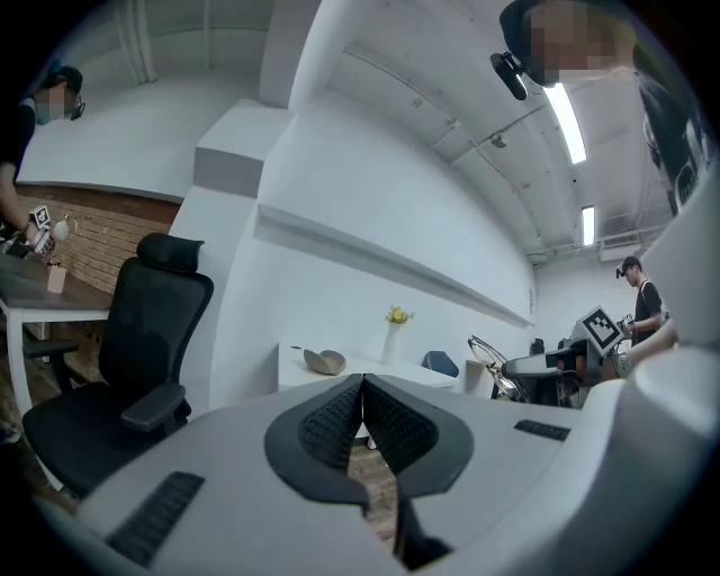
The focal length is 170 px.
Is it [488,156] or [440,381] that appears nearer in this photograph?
[440,381]

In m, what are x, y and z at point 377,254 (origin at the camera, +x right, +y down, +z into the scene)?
(0.137, -0.258, 1.285)

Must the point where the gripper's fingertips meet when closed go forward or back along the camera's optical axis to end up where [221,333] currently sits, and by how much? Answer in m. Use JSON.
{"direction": "forward", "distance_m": 0.586}

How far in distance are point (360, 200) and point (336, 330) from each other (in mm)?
912

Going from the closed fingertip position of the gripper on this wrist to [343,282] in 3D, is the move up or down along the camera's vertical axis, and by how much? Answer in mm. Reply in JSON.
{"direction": "up", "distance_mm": 90}

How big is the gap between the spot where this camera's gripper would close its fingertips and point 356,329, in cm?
108.6

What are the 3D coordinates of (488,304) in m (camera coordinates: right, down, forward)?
(1.816, 0.227, 2.048)

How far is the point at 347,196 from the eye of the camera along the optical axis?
1.074 metres

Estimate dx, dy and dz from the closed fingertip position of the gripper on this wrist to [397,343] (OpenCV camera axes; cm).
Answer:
(20.5, 25.8, 80.3)

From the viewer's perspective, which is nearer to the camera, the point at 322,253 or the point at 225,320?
the point at 225,320

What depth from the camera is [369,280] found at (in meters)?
1.265

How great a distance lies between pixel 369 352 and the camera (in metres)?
1.196

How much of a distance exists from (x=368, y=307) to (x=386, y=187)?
3.209 ft

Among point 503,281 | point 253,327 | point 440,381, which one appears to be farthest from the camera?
point 503,281

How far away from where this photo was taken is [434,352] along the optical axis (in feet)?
4.782

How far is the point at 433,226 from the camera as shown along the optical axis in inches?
57.45

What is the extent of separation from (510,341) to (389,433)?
3.871m

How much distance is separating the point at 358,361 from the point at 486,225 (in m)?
2.634

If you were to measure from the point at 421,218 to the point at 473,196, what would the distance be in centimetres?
151.5

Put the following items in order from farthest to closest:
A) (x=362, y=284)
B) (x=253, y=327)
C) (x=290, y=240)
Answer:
(x=362, y=284), (x=290, y=240), (x=253, y=327)

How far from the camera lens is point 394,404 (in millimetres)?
78

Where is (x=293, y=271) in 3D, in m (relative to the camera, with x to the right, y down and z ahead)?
(-0.418, -0.104, 1.022)

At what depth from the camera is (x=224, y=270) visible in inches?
27.06

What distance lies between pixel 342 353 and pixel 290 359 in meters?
0.444

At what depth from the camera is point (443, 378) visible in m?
0.752

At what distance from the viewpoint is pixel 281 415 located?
61 millimetres

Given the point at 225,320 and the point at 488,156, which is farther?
the point at 488,156
